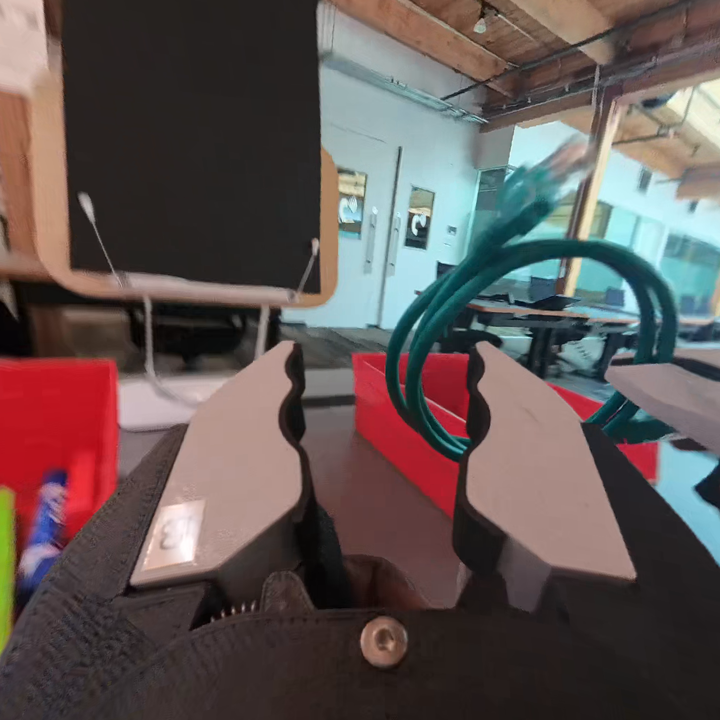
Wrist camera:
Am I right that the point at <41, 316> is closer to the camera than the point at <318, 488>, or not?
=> No.
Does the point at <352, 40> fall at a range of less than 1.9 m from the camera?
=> No.
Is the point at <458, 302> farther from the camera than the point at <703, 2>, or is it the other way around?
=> point at <703, 2>
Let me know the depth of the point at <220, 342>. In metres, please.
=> 2.00
